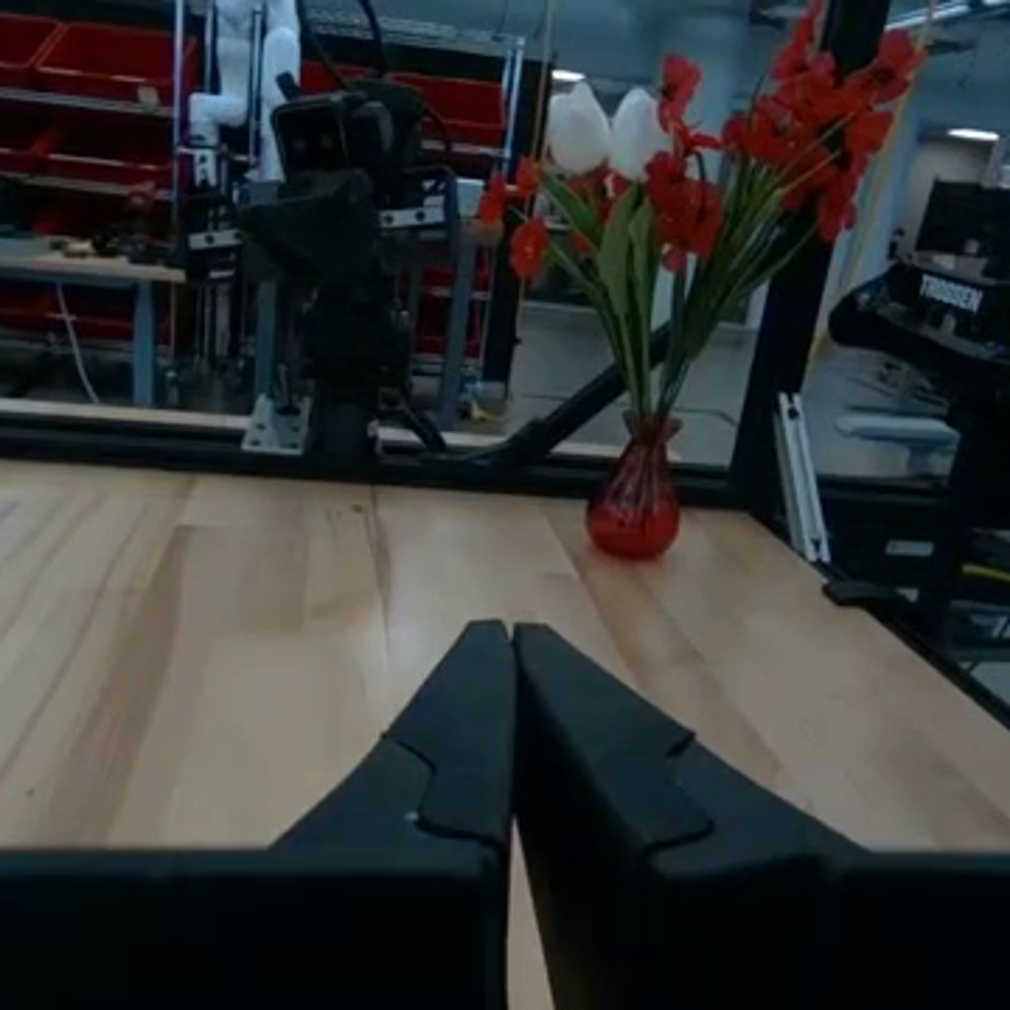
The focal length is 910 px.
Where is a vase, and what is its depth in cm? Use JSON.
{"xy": [629, 503], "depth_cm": 66.3}
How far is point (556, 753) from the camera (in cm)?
8.2
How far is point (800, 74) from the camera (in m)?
0.478
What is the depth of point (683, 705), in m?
0.478
